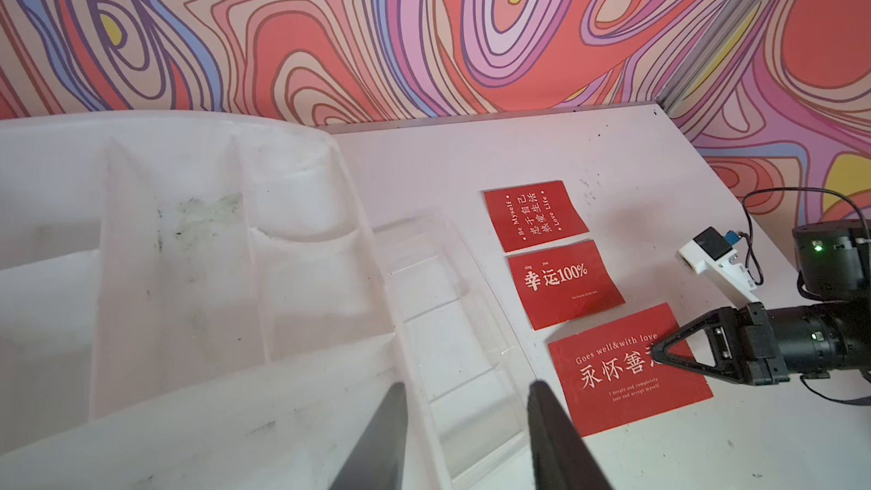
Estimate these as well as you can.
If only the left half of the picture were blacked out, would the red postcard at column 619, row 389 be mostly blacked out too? No
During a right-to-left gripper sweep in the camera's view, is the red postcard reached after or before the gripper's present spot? Before
